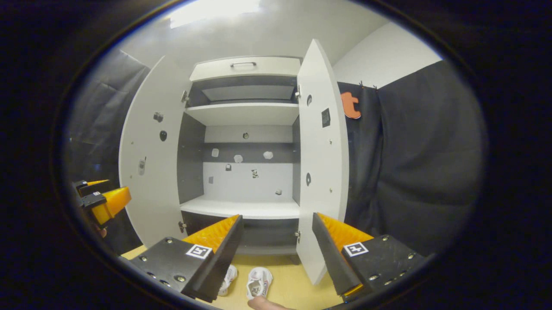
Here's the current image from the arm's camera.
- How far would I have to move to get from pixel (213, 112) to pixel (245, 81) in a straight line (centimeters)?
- ~21.9 cm
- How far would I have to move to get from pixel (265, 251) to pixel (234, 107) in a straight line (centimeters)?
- ~68.3 cm
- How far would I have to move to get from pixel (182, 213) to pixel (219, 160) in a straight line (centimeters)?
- ~38.8 cm
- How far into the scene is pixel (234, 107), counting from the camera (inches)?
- ~19.8 in
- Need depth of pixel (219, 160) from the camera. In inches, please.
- ~28.2 in
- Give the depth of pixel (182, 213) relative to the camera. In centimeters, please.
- ~42.1 cm
